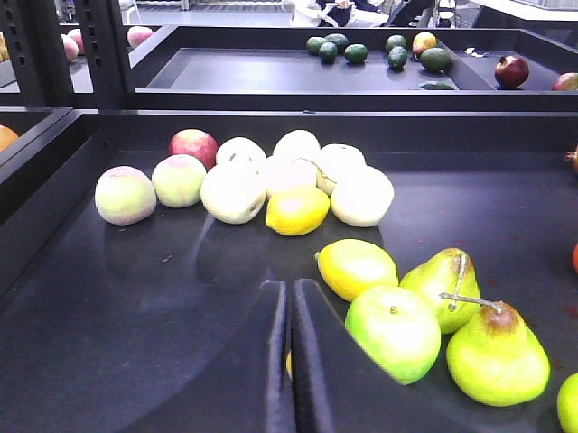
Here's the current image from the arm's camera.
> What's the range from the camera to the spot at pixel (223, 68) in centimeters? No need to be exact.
131 cm
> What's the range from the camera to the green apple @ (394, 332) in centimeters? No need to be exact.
36 cm
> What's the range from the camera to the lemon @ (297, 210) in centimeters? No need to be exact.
56 cm
